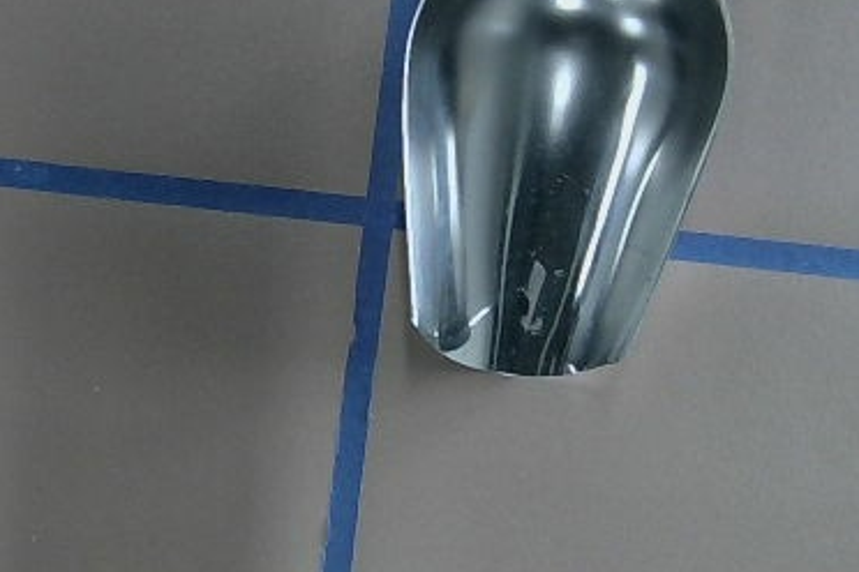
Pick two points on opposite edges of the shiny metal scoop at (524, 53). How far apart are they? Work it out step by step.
Actual size ≈ 9.6 cm
Edge pixels: (407, 53), (728, 53)
Apparent size = 728 - 407 = 321 px
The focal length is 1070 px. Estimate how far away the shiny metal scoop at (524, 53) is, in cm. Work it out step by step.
Distance from the camera = focal length · actual size / apparent size = 1070 · 9.6 / 321 = 32.0 cm
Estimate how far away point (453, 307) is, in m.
0.345
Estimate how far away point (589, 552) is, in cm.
35.9
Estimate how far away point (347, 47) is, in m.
0.369
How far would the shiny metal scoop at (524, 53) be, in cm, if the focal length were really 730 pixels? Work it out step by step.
Distance from the camera = focal length · actual size / apparent size = 730 · 9.6 / 321 = 21.8 cm
